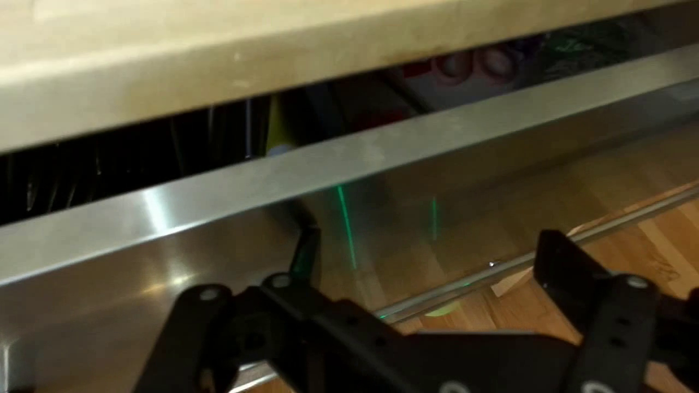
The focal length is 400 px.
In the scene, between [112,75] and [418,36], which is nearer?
[112,75]

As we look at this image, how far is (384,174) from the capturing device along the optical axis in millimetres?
142

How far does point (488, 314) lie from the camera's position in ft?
3.393

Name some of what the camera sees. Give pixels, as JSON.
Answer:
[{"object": "bar handle", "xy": [488, 269]}]

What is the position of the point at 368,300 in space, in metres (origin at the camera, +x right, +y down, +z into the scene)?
(0.010, 0.060, 0.236)

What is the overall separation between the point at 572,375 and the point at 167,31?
12.8 cm

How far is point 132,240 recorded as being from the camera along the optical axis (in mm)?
122

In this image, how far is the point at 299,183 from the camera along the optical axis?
0.135 meters

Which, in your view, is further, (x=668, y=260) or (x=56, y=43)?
(x=668, y=260)

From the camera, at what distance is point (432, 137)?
0.146 metres

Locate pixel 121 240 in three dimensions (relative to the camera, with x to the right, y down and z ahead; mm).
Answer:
(-70, 13, 122)

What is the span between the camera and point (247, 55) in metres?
0.122

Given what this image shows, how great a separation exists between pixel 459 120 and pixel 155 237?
0.367 feet

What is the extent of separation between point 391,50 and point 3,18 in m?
0.114

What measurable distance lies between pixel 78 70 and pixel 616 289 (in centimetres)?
15.7

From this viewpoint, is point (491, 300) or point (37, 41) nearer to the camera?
point (37, 41)

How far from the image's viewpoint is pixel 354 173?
0.138 m

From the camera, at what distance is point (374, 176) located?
0.461ft
